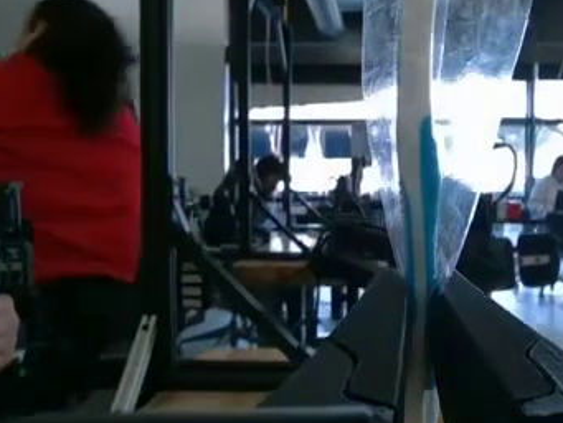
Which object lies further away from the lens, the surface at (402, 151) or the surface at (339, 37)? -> the surface at (339, 37)
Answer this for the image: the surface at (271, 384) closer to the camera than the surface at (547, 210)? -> yes
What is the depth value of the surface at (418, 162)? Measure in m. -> roughly 0.09 metres
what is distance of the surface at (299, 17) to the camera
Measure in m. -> roughly 4.03 metres
